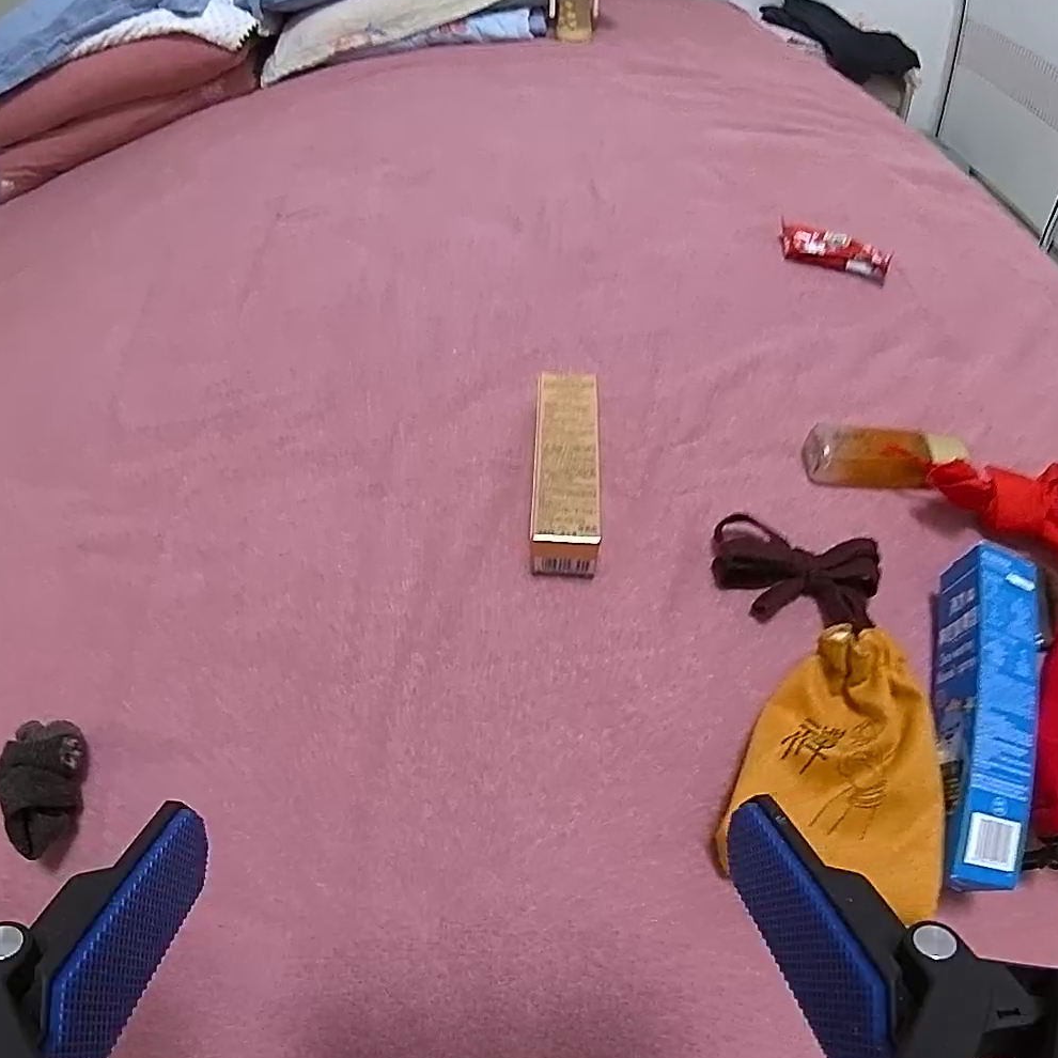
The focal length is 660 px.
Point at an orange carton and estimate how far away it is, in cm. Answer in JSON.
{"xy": [563, 472], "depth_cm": 34.7}
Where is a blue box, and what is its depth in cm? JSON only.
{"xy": [989, 716], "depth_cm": 23.5}
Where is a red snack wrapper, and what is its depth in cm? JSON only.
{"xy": [834, 251], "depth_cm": 43.6}
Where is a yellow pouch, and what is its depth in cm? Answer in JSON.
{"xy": [844, 759], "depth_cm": 25.7}
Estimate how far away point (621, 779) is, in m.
0.302
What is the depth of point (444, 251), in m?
0.511
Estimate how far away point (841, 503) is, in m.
0.352
